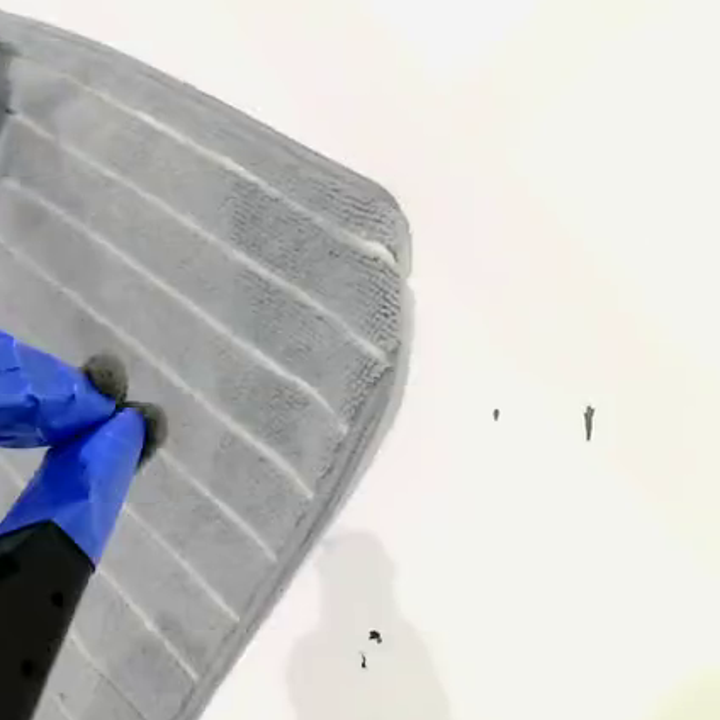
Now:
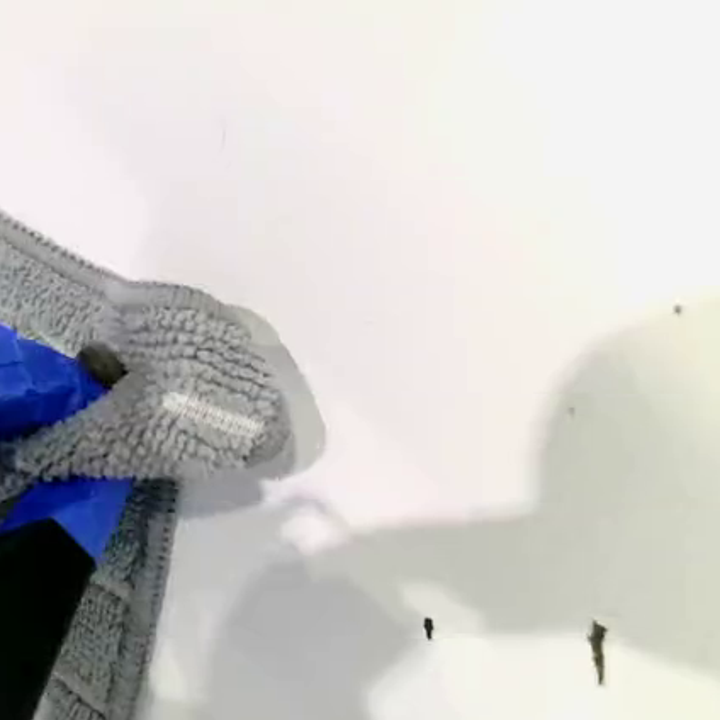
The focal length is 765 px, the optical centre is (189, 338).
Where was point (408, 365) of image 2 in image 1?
[558, 315]
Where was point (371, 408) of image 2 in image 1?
[529, 338]
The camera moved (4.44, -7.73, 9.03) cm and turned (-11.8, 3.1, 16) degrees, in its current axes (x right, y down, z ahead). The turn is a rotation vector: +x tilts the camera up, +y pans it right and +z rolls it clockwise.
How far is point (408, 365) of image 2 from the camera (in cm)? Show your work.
In image 1: (558, 315)
Lens distortion: small
Without the rotation = (558, 315) rotated by (11.8, -3.1, -16) degrees = (480, 60)
Disparity in y = 60 - 365 = -305 px
Pixels from centre = 60 - 338 = -278 px
Depth = (focal length · move down - pixels from centre · move ahead) / disparity = (765 · (-7.73) - (-278) · 9.03) / (-305) = (-5913.45 - (-2510.34)) / (-305) = -3403.11 / (-305) = 11.2 cm
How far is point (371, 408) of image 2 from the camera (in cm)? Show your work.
In image 1: (529, 338)
Lens distortion: small
Without the rotation = (529, 338) rotated by (11.8, -3.1, -16) degrees = (456, 92)
Disparity in y = 92 - 408 = -316 px
Pixels from centre = 92 - 338 = -246 px
Depth = (focal length · move down - pixels from centre · move ahead) / disparity = (765 · (-7.73) - (-246) · 9.03) / (-316) = (-5913.45 - (-2221.38)) / (-316) = -3692.07 / (-316) = 11.7 cm
